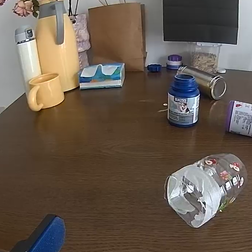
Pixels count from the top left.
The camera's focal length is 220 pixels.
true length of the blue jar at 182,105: 105 millimeters
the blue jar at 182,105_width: 62 millimeters
